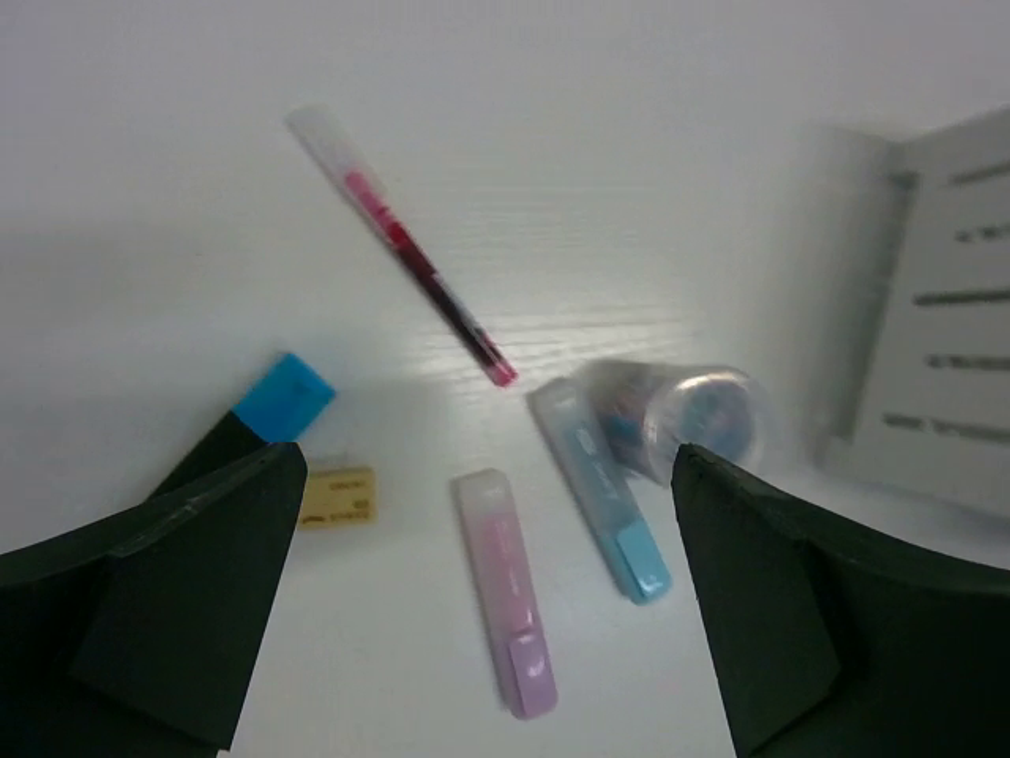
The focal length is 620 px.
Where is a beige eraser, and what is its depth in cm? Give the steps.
Pixel: (338, 498)
Opposite edges: (334, 471), (338, 526)
Size in the image = √((338 - 334)² + (526 - 471)²) = 55 px
Actual size ≈ 2.3 cm
Distance = focal length × actual size / size in the image = 620 × 2.3 / 55 = 25.9 cm
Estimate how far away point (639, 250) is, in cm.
29.7
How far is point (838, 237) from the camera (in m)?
0.332
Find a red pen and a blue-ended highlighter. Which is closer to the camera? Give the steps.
Red pen: at (317, 130), depth ≈ 25.1 cm
Blue-ended highlighter: at (562, 409), depth ≈ 28.5 cm
Comparison: 25.1 < 28.5
Answer: red pen
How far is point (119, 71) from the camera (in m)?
0.229
